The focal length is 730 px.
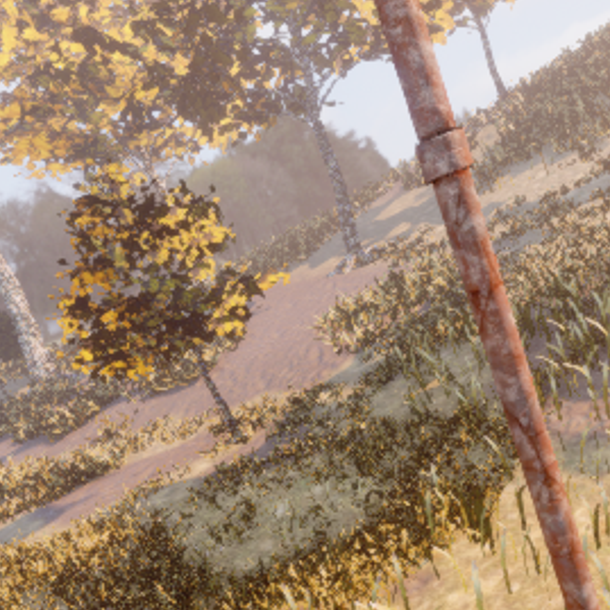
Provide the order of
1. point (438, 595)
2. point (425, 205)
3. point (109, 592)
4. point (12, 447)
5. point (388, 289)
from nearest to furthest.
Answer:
point (438, 595) → point (109, 592) → point (388, 289) → point (12, 447) → point (425, 205)

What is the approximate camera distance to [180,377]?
1164 inches

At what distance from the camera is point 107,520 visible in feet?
54.7

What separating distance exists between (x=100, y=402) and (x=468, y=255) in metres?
31.2

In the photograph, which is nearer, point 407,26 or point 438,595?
point 407,26

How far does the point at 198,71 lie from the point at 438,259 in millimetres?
12952

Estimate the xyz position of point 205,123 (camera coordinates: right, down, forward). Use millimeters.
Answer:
(-4628, -8420, 40067)

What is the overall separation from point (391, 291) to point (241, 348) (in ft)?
24.9

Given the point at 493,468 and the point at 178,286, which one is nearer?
the point at 493,468

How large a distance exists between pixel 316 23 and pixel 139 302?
1948cm

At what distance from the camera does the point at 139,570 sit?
1478 cm

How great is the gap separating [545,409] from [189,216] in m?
10.6

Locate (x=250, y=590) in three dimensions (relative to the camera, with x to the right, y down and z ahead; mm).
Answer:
(-913, 4701, 11435)

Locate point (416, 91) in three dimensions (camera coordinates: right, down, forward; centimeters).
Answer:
(43, -75, 291)

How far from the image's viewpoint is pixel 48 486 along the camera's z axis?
23454 millimetres

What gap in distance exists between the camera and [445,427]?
47.1 feet

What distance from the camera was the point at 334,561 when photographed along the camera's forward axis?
1103 centimetres

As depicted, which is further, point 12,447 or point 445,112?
point 12,447

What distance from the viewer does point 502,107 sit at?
153 feet

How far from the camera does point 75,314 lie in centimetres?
2060

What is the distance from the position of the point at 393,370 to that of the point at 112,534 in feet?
26.6

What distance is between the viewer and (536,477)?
9.82 feet

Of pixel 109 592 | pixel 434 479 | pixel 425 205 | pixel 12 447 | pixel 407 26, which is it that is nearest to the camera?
pixel 407 26
